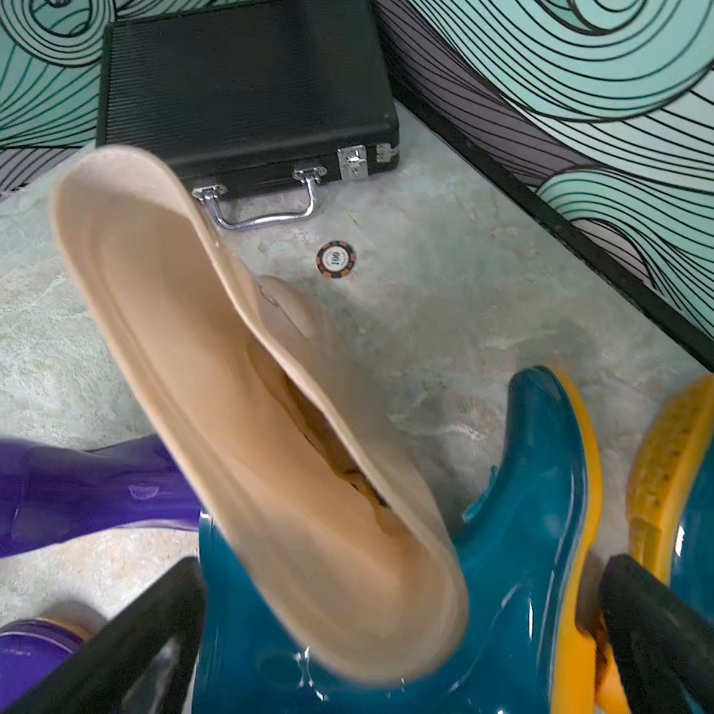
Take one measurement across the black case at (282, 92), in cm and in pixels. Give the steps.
Actual size: about 29.9 cm
Edge pixels: (98, 120), (387, 77)
Size in pixels = sqrt((387 - 98)^2 + (120 - 77)^2) = 292 px
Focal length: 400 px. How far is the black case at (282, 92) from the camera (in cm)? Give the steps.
Depth = focal length * actual size / size in pixels = 400 * 29.9 / 292 = 41.0 cm
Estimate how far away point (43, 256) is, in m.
0.432
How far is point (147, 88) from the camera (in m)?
0.418
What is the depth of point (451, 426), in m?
0.370
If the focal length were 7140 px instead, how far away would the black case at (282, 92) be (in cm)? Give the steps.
Depth = focal length * actual size / size in pixels = 7140 * 29.9 / 292 = 731.1 cm
